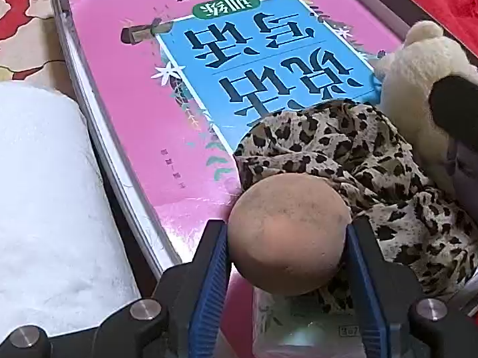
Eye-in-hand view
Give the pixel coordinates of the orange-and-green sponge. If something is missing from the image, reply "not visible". not visible
